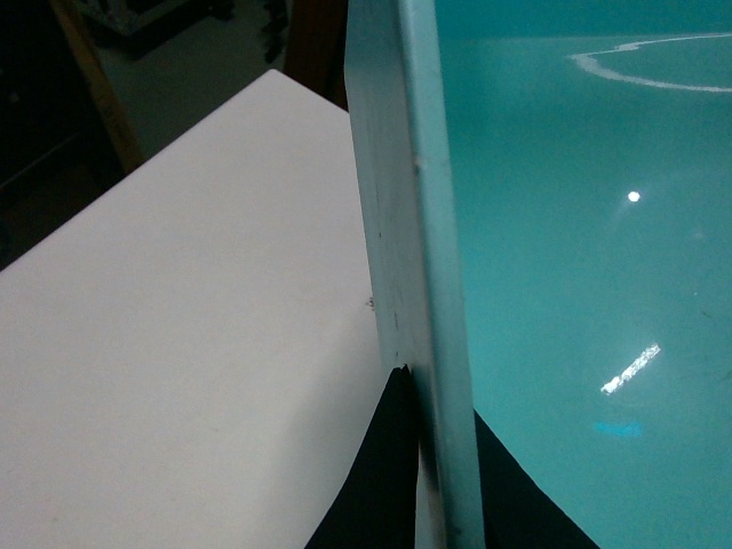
Find the depth of the point at (183, 414).
(A) 307 mm (B) 202 mm
Answer: (A) 307 mm
What's the spatial distance between the point at (183, 414) and the point at (482, 104)?
(A) 491 mm (B) 267 mm
Answer: (B) 267 mm
Which lies at the greater depth: the point at (626, 302) or the point at (2, 391)?
(A) the point at (626, 302) (B) the point at (2, 391)
Answer: (B) the point at (2, 391)
Depth to the point at (543, 349), please.
(A) 166 mm (B) 89 mm
Answer: (A) 166 mm
How far off is the point at (224, 482) from whoever took this picture?
(A) 292 mm (B) 138 mm
Answer: (A) 292 mm
Any idea how far the point at (543, 349) is from the point at (459, 421)?
(A) 446 mm (B) 180 mm (C) 283 mm (D) 114 mm
Answer: (D) 114 mm
Say how far the point at (224, 482) is from the point at (2, 391).
(A) 221 mm (B) 317 mm (C) 108 mm (D) 154 mm
Answer: (D) 154 mm
Work out how far the point at (482, 104) is from the camera's viewpoint.
(A) 158 mm (B) 82 mm
Answer: (A) 158 mm
